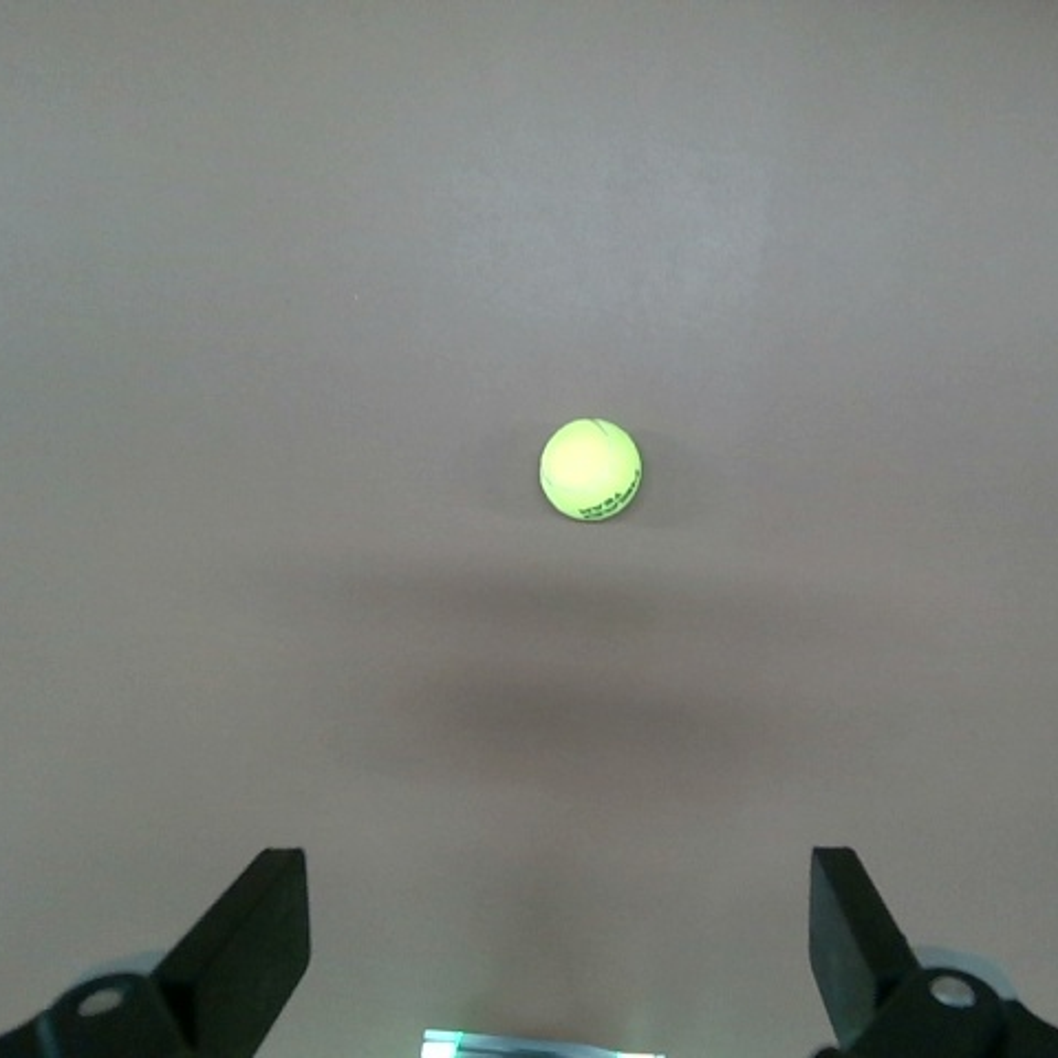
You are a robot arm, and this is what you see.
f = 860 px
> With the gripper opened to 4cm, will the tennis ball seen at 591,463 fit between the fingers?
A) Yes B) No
B) No
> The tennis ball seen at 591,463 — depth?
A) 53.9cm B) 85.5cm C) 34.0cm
A) 53.9cm
